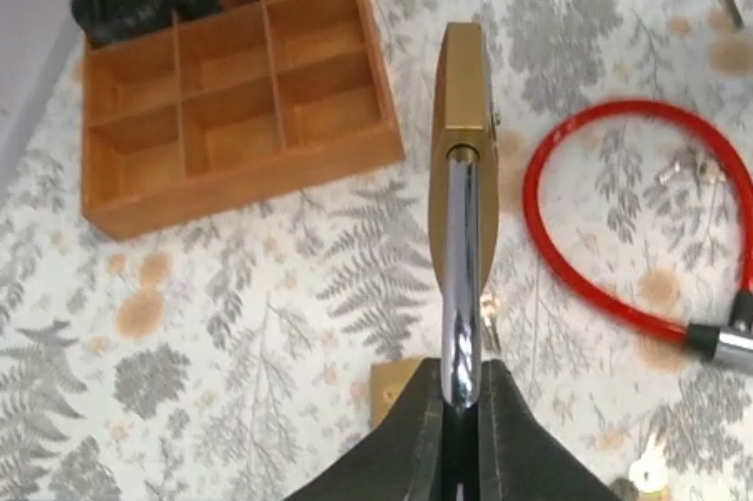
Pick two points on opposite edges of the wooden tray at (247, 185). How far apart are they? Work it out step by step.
True size ~ 26.9 cm
Opposite edges: (84, 118), (377, 36)
Size in pixels = sqrt((377 - 84)**2 + (118 - 36)**2) = 304 px
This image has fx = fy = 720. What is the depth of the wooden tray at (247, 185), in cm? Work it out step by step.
Distance = focal length * true size / size in pixels = 720 * 26.9 / 304 = 63.7 cm
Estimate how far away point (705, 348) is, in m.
0.479
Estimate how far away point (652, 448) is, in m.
0.474
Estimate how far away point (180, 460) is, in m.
0.518
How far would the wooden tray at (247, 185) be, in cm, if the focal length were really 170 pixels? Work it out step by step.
Distance = focal length * true size / size in pixels = 170 * 26.9 / 304 = 15.0 cm
